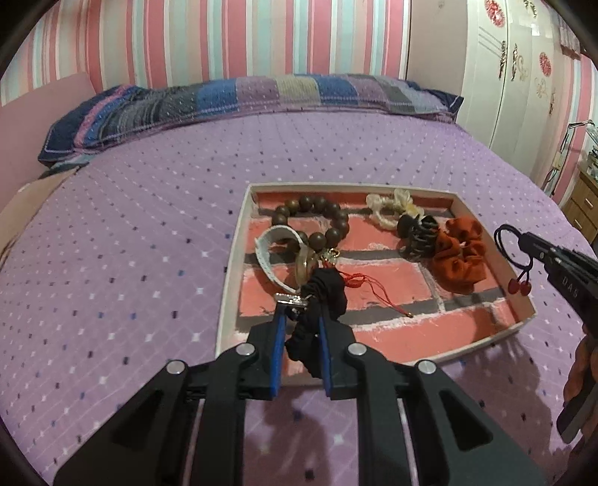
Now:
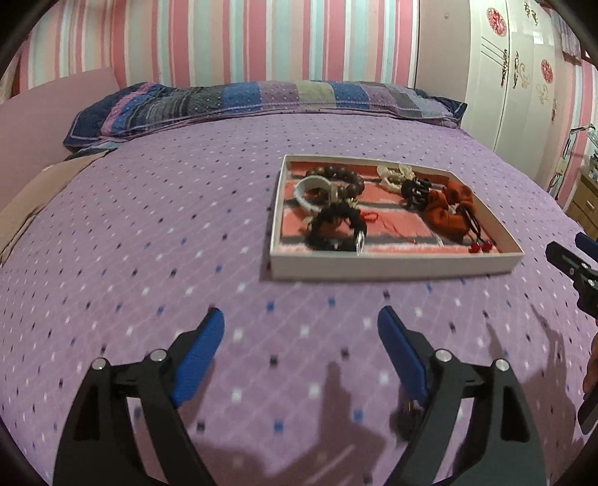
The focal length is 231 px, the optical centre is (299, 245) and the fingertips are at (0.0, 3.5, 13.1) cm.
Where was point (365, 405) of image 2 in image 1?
out of view
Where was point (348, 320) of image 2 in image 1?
[315, 439]
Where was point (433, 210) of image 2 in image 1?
[443, 260]
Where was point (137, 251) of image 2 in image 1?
[91, 323]
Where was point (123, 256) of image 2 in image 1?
[79, 329]
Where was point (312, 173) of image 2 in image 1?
[282, 211]
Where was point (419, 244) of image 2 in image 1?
[416, 316]
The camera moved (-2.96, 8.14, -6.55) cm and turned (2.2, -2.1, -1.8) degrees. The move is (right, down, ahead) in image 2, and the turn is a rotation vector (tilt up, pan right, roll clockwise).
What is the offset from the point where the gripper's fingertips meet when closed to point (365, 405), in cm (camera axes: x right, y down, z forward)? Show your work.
Same point in image 1: out of view, so can't triangulate
Estimated depth ≈ 12.6 cm
Right of the camera ≈ 4.5 cm
Down from the camera ≈ 11.1 cm
Offset = (right, down, depth) - fingertips = (4.5, 11.1, 12.6) - (0.0, 3.5, 13.1) = (4.5, 7.6, -0.5) cm
If I closed now, would that point be between the fingertips? no
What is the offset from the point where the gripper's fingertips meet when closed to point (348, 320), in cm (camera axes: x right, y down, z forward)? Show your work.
Same point in image 1: (315, 439)
Lens distortion: too large to triangulate
Estimated depth ≈ 18.3 cm
Right of the camera ≈ 4.1 cm
Down from the camera ≈ 6.3 cm
Offset = (right, down, depth) - fingertips = (4.1, 6.3, 18.3) - (0.0, 3.5, 13.1) = (4.1, 2.8, 5.2) cm
If I closed now, would that point be between the fingertips? no
